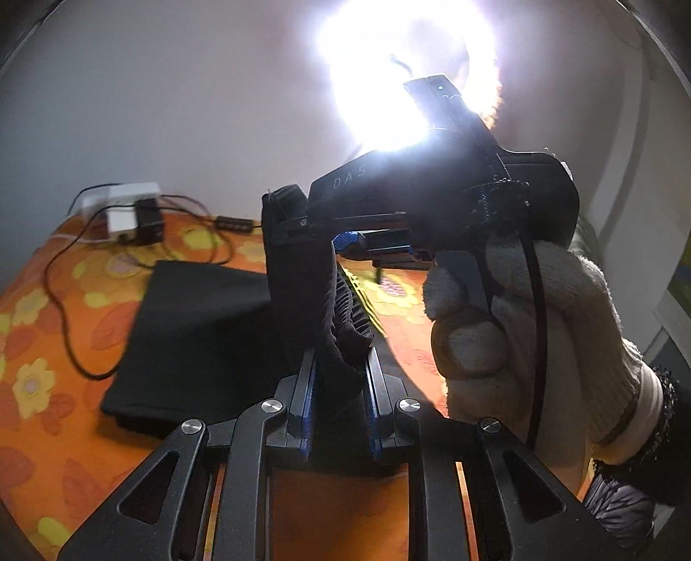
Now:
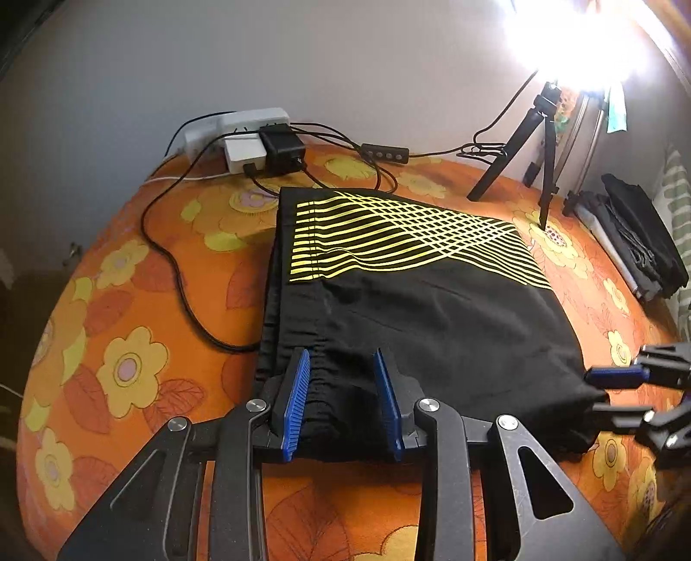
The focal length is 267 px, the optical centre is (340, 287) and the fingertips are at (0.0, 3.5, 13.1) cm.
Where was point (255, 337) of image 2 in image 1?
[107, 370]
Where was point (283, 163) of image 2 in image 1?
[149, 235]
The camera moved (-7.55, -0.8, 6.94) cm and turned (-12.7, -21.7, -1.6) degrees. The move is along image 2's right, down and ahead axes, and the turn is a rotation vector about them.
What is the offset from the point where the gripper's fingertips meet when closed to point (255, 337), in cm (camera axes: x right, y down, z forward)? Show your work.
Same point in image 1: (107, 370)
Lens distortion: too large to triangulate
Depth: about 15.7 cm
Right of the camera: about -5.3 cm
Down from the camera: about 3.1 cm
From the fingertips = (right, down, depth) - fingertips = (-5.3, 3.1, 15.7) - (0.0, 3.5, 13.1) = (-5.3, -0.4, 2.6) cm
Between the fingers? no
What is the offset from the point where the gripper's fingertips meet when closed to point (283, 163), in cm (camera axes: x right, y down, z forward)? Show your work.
Same point in image 1: (149, 235)
Lens distortion: too large to triangulate
Depth: about 28.1 cm
Right of the camera: about -6.6 cm
Down from the camera: about -14.5 cm
From the fingertips = (right, down, depth) - fingertips = (-6.6, -14.5, 28.1) - (0.0, 3.5, 13.1) = (-6.6, -18.0, 15.0) cm
Between the fingers? no
